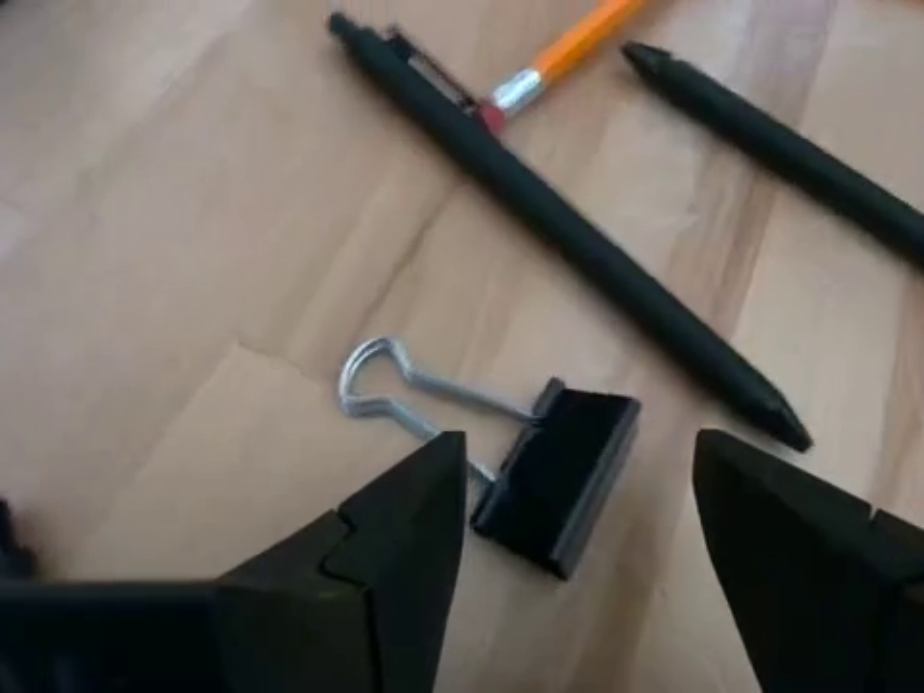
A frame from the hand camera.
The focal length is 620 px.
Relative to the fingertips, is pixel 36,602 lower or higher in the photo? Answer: Lower.
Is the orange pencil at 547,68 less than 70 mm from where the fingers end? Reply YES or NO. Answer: NO.
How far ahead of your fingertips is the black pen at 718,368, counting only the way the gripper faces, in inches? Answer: 0.9 in.
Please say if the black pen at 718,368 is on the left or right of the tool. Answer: Right.
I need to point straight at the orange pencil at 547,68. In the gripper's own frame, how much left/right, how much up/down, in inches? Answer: 0.1 in to the left, 2.6 in up.
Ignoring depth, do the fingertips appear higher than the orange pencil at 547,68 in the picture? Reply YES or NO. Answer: NO.
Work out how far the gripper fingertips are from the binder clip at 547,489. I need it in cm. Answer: 1.0 cm.
